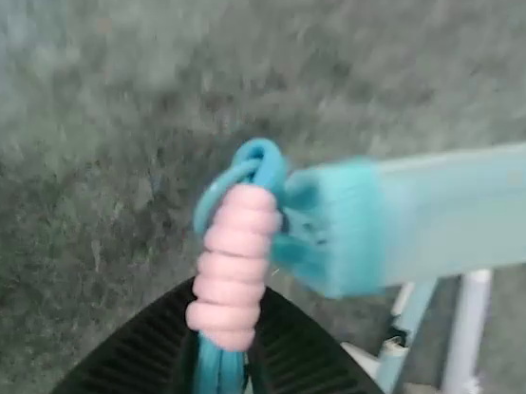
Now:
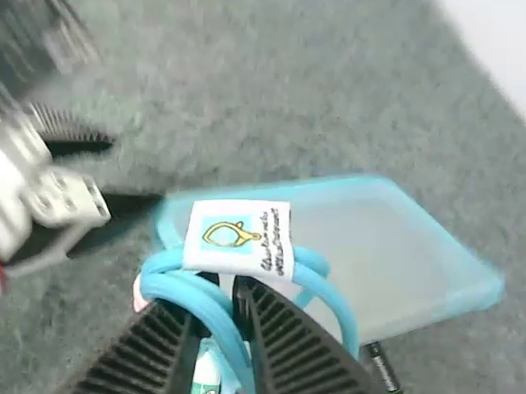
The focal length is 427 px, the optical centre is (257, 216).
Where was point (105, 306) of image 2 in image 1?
hidden
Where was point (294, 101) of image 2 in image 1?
out of view
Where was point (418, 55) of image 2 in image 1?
out of view
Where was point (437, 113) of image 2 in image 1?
out of view
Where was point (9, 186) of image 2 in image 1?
out of view
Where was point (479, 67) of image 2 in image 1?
out of view
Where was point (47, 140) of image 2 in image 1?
out of view
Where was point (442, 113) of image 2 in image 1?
out of view
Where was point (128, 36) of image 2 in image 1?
out of view
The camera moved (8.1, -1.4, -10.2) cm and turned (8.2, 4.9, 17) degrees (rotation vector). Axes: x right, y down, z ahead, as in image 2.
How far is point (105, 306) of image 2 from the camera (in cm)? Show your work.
In image 1: hidden, so can't triangulate
Depth: about 29.4 cm
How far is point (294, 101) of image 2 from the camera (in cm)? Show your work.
In image 1: out of view, so can't triangulate
Depth: about 35.1 cm
